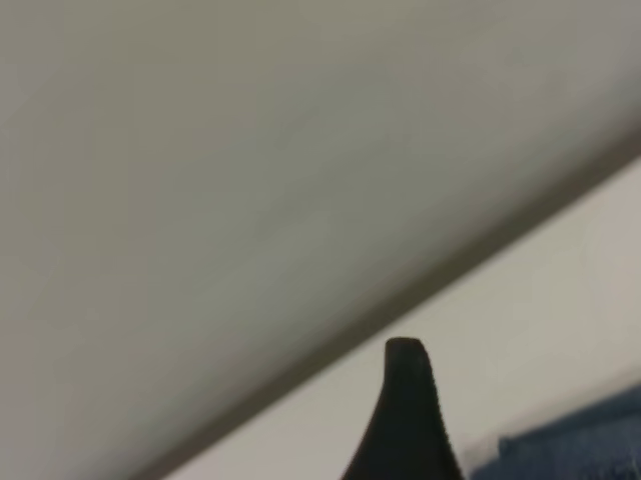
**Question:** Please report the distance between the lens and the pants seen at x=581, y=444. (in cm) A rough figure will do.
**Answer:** around 50 centimetres

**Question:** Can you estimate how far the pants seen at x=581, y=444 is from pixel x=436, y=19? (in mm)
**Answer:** around 351 millimetres

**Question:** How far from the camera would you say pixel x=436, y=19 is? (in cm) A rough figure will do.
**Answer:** around 43 centimetres

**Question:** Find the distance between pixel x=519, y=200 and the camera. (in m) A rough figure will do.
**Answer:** around 0.65 metres

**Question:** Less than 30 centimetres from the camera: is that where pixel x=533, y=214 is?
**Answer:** no

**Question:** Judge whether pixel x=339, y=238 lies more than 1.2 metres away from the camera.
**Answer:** no

